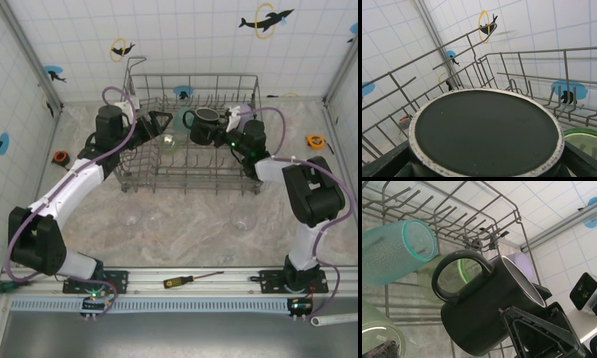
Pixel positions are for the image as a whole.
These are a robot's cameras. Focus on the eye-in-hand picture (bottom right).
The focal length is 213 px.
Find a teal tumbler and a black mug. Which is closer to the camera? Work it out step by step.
Teal tumbler: at (387, 253), depth ≈ 24.6 cm
Black mug: at (482, 309), depth ≈ 22.2 cm
Comparison: 22.2 < 24.6
Answer: black mug
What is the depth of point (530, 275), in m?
0.398
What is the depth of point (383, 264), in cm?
25.5
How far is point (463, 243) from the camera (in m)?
0.545
